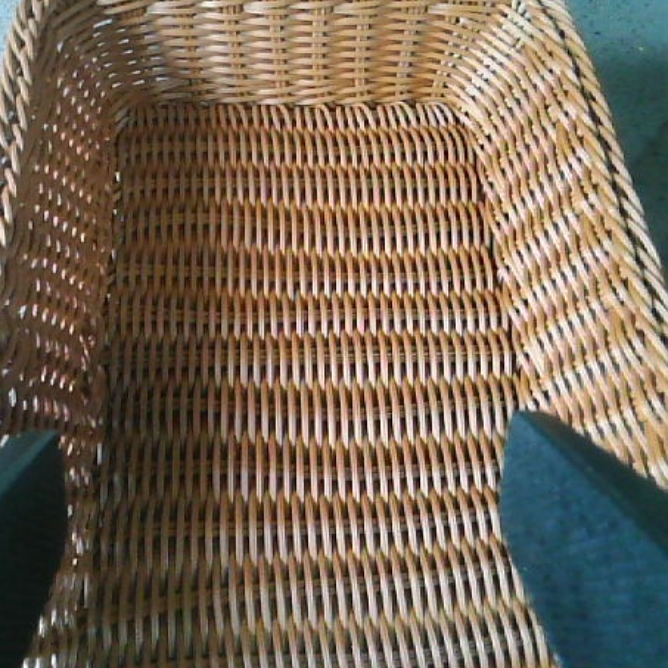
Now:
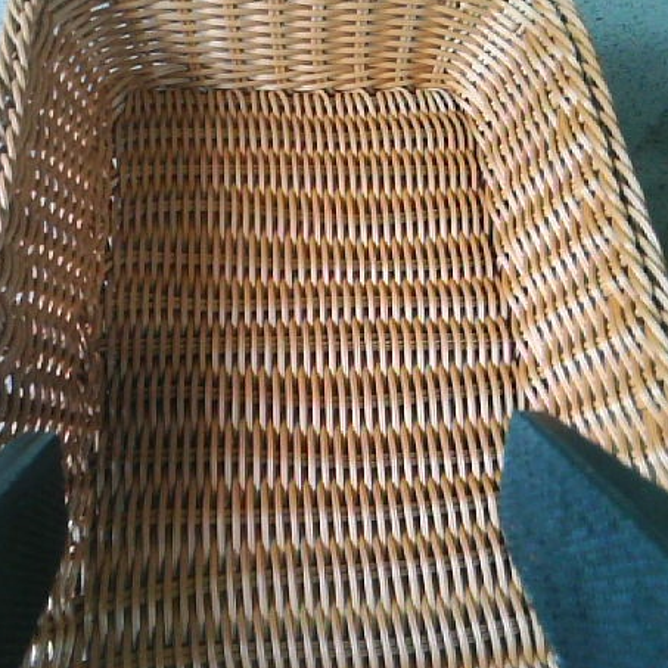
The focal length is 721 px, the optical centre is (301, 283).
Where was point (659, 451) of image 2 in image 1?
[661, 463]
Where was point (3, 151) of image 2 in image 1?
[7, 165]
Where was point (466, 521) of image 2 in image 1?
[469, 533]
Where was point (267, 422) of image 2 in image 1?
[270, 434]
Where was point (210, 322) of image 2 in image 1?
[212, 334]
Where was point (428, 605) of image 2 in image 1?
[431, 618]
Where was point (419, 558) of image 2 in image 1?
[422, 570]
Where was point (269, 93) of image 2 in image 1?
[270, 107]
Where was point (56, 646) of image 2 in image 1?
[60, 659]
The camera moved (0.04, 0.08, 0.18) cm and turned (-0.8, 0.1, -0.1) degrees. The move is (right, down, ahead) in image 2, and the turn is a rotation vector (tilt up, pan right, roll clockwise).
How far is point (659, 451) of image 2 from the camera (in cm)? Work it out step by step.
In image 1: (661, 463)
Lens distortion: small
Without the rotation = (661, 463) rotated by (0.8, -0.1, 0.1) degrees = (658, 453)
Parallax in y = 453 - 451 = 2 px, too small to triangulate
Depth ≈ 23.9 cm
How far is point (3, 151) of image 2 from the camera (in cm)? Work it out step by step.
In image 1: (7, 165)
Lens distortion: small
Without the rotation = (7, 165) rotated by (0.8, -0.1, 0.1) degrees = (5, 154)
Parallax in y = 154 - 151 = 3 px, too small to triangulate
Depth ≈ 26.9 cm
